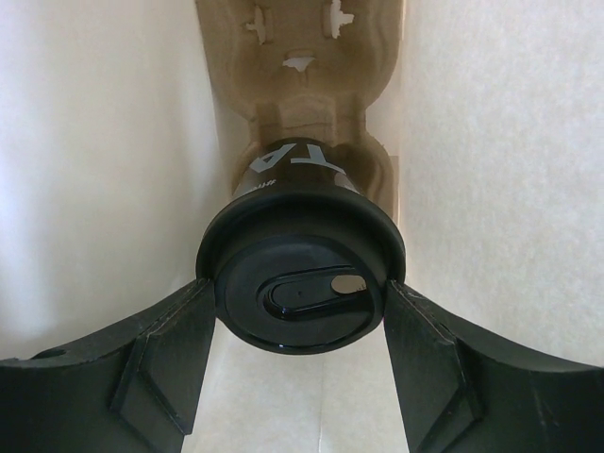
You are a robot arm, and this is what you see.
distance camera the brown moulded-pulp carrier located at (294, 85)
18.1 centimeters
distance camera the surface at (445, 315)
10.4 centimeters
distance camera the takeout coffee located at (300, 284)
13.9 centimeters
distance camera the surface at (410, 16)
17.1 centimeters
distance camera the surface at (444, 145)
18.0 centimeters
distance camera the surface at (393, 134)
19.7 centimeters
